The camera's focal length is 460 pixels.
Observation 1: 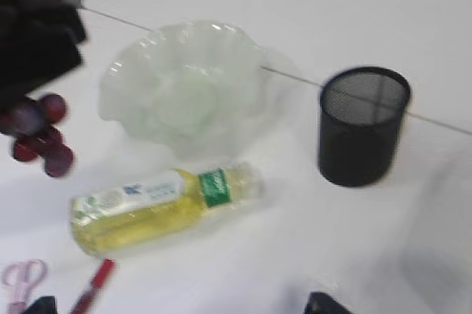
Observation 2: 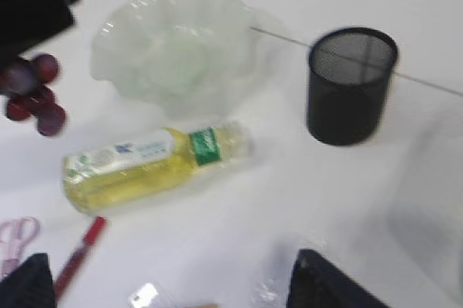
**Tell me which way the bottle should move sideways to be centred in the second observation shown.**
right

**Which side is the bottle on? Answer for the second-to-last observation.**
left

